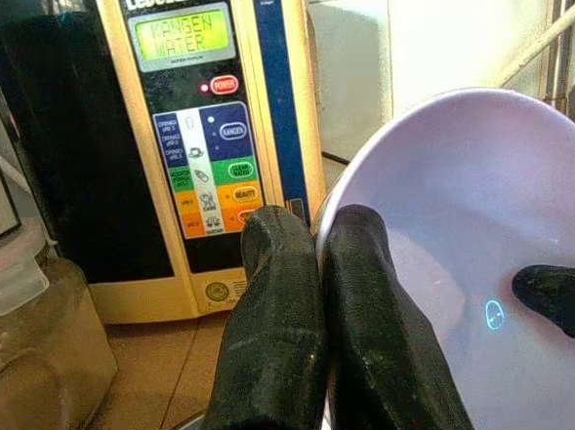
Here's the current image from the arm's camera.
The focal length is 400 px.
(1) does point x=309, y=132 sit closer to the lens than point x=513, y=396 does
Solution: No.
(2) What's the depth of point x=85, y=254 in this frame?
Solution: 31.7 cm.
(3) Give me the range from the camera to point x=216, y=309.
Solution: 33.3 cm.
(4) Judge whether point x=478, y=347 lies more than 36 cm away from the camera.
Solution: No.
(5) what is distance of point x=503, y=78 to the camera
Solution: 39.5 cm.
(6) how far away is point x=219, y=69 from the camera in this shot
Solution: 26.9 cm.
